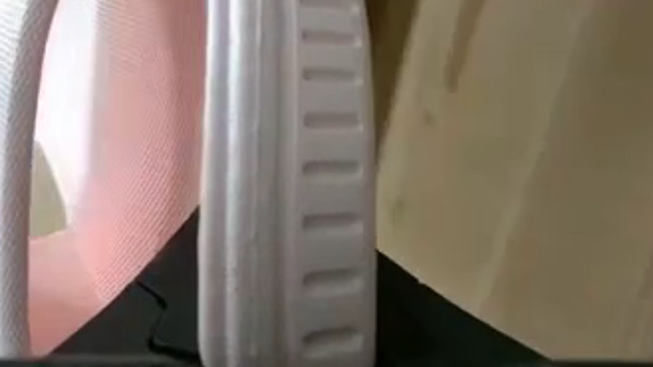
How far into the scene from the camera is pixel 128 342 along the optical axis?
0.061 m

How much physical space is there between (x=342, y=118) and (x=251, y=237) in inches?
0.68

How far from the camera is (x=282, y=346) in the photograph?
0.063m

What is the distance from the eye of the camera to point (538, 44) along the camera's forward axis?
0.290 metres

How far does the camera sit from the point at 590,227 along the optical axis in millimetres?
287

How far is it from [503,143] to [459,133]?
0.87 inches

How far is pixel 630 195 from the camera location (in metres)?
0.275

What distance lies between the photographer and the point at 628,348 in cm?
28.3

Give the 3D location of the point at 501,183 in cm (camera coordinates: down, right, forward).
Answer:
(-0.1, 7.7, 31.1)

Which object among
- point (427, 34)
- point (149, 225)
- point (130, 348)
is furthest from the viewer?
point (427, 34)

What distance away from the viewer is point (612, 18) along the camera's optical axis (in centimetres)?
27.0

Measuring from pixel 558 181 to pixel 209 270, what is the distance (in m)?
0.254

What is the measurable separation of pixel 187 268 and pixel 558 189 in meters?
0.245

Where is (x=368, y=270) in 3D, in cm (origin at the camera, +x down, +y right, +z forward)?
(0.9, 0.4, 6.9)

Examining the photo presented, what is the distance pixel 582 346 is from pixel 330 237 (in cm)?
25.7

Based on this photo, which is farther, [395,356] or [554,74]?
[554,74]

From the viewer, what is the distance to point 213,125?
0.067 meters

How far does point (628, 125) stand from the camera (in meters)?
0.272

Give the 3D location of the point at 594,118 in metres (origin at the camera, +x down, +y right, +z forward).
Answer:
(-0.027, 0.106, 0.280)

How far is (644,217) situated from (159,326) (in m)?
0.249

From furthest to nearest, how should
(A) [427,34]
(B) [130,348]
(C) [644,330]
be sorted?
1. (A) [427,34]
2. (C) [644,330]
3. (B) [130,348]

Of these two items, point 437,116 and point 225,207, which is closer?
point 225,207

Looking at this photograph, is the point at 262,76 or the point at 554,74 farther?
the point at 554,74
